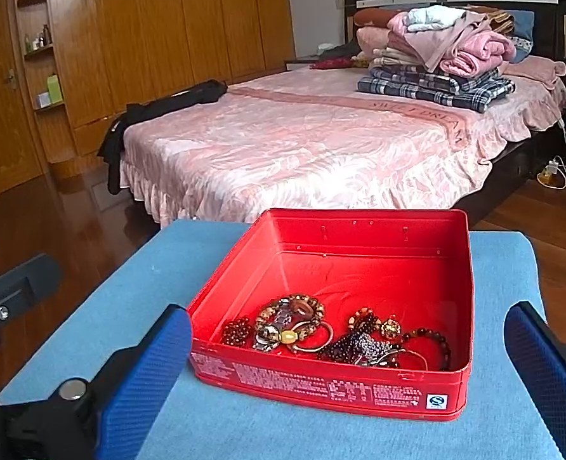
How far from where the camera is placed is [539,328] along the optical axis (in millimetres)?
83

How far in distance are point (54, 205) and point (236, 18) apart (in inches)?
90.79

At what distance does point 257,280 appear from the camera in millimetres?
474

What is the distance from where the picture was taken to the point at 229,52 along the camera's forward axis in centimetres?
337.0

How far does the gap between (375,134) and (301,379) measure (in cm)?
92.7

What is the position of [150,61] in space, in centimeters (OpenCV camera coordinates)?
(-118.4, -138.6, 298.4)

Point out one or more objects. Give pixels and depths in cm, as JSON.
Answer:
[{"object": "pink cover", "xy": [322, 144], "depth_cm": 104.8}, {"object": "red tin box", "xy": [348, 391], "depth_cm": 27.9}]

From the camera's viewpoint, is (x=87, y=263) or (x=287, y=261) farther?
(x=87, y=263)

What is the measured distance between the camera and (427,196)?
1071 mm

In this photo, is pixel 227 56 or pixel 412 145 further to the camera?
pixel 227 56

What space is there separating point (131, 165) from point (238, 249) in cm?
149.8

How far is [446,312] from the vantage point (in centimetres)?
36.9

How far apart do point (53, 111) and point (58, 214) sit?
103.5 cm

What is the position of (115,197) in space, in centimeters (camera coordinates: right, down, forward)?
(-115.8, -19.7, 249.7)

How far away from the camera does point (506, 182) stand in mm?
1441

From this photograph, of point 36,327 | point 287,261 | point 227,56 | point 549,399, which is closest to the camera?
point 549,399

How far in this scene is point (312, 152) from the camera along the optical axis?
1001 millimetres

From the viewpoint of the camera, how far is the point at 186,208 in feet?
3.658
